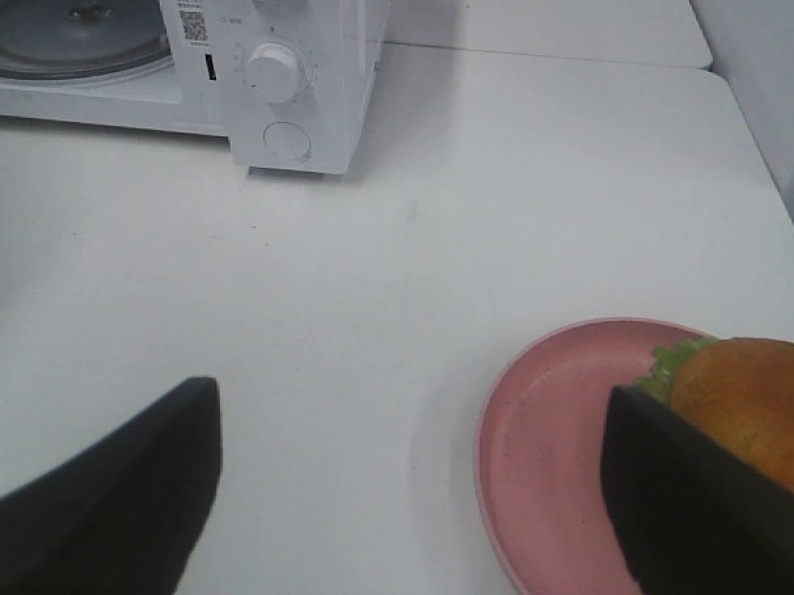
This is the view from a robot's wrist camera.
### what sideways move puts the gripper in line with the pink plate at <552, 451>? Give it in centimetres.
right 8 cm

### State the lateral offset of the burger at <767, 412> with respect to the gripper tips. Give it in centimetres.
right 15 cm

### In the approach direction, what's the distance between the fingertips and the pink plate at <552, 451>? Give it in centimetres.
about 21 cm

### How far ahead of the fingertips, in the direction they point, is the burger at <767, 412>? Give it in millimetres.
about 141 mm

